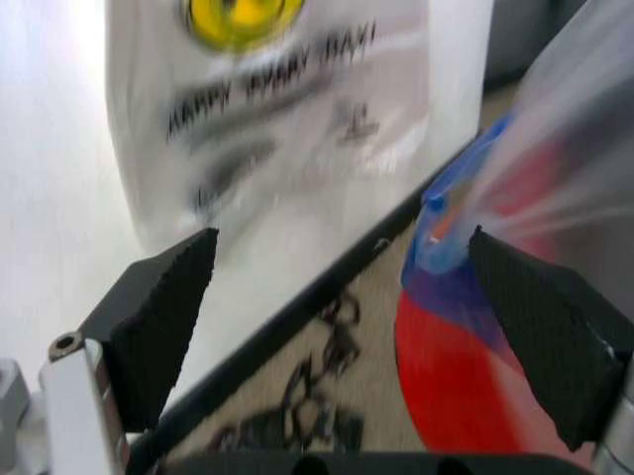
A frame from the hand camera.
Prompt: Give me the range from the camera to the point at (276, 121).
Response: Roughly 33.2 centimetres from the viewpoint.

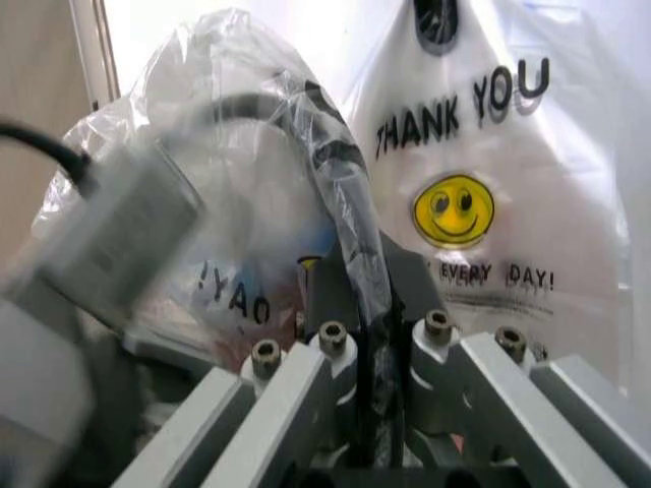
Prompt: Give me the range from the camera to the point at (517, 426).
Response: Roughly 6.2 centimetres from the viewpoint.

